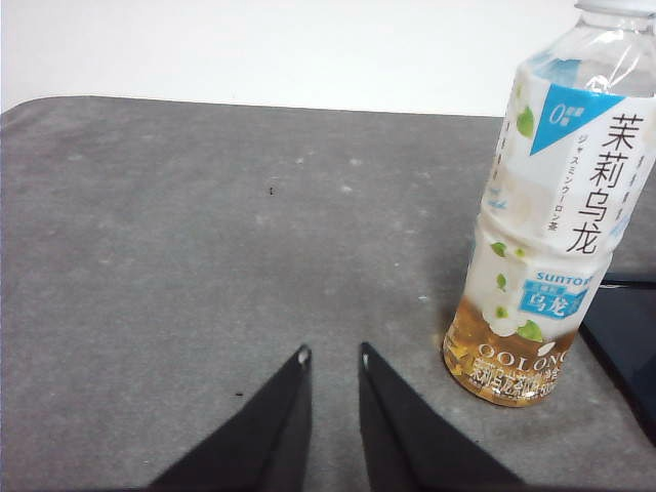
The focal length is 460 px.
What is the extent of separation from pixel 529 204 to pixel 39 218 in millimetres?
388

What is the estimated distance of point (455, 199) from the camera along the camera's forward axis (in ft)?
1.57

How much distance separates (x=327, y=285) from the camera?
0.34 m

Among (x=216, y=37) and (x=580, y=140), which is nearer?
(x=580, y=140)

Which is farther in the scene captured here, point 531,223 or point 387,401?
point 531,223

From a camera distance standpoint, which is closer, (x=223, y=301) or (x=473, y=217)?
(x=223, y=301)

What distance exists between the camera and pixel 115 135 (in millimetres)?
566

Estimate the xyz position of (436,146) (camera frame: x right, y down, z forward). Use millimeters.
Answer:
(131, -132, 608)

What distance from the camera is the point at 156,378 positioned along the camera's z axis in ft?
0.86

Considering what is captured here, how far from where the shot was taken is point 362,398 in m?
0.11

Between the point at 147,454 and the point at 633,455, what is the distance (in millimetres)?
243

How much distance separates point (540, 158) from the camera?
185 mm

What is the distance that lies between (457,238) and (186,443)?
0.28 meters

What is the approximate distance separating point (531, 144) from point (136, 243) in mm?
304

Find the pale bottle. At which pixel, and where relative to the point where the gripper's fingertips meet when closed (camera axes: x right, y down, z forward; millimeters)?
(543, 227), offset (87, -38, 74)

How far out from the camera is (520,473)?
0.23 metres

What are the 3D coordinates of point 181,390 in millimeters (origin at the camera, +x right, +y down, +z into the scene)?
(-84, 78, 256)

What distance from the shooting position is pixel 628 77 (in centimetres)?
16.5
